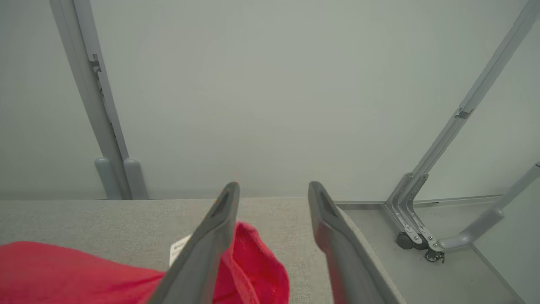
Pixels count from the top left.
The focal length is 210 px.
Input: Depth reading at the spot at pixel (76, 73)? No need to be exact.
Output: 424 mm.
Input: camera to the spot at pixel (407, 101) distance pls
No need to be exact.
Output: 582 mm.
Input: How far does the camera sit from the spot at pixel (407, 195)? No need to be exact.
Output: 812 mm.
